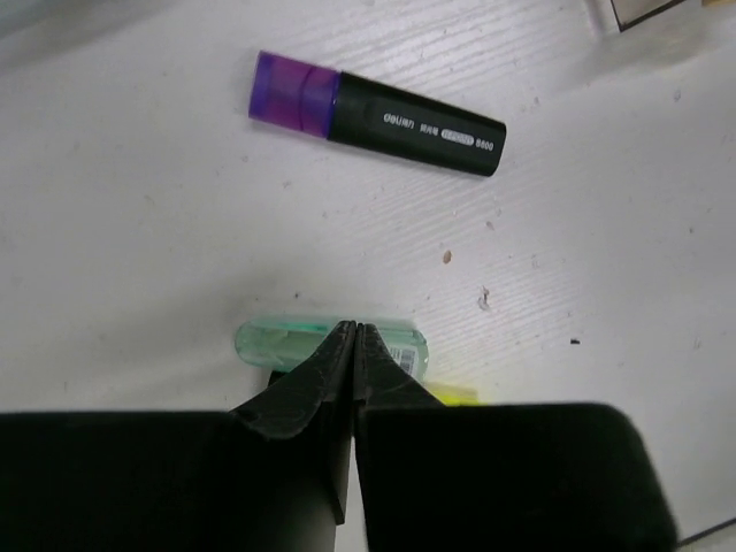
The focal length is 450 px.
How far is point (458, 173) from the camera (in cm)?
20.1
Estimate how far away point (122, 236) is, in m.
0.190
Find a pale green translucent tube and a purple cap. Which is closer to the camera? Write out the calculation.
Pale green translucent tube: pixel (282, 342), depth ≈ 19.9 cm
Purple cap: pixel (294, 96), depth ≈ 17.2 cm
Compare the depths: 17.2 < 19.9
Closer: purple cap
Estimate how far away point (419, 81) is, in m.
0.192
